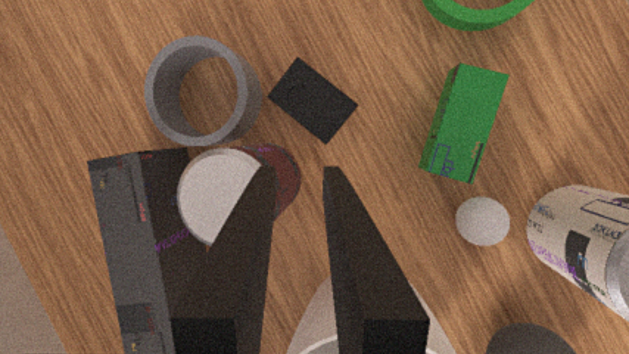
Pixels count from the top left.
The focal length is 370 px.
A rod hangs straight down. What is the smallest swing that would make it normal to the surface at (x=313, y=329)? around 88 deg
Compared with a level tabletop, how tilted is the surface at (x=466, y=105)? around 0 deg
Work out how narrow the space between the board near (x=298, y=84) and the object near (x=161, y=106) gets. around 7 mm
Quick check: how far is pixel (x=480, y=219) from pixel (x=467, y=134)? around 66 mm
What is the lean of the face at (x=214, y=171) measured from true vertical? around 90 deg
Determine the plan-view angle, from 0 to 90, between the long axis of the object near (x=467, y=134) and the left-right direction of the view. around 74 deg
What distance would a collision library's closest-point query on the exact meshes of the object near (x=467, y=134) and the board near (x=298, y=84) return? around 65 mm
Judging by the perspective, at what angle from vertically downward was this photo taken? around 9 deg
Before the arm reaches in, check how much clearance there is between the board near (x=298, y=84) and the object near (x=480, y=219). around 120 mm
